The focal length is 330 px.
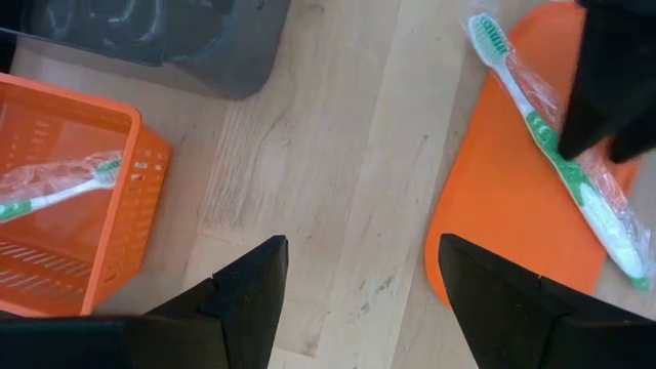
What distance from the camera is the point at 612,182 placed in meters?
0.191

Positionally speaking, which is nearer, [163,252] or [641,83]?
[641,83]

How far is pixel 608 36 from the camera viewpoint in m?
0.142

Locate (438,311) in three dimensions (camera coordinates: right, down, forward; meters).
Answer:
(0.065, 0.074, 0.199)

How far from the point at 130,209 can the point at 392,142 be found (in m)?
0.153

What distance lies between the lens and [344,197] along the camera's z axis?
0.678 ft

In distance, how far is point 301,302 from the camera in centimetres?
20.6

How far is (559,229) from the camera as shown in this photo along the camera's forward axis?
194 millimetres

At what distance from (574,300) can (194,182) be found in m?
0.204

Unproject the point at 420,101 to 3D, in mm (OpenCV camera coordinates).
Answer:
(56, -53, 205)

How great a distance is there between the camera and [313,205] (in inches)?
8.18

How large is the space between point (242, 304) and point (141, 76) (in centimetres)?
20.9

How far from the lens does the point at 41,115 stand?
0.220 meters

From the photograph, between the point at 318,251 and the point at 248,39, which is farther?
the point at 318,251

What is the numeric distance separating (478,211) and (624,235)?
0.266 ft

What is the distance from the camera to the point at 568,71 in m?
0.197

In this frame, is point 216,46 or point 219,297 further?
point 216,46
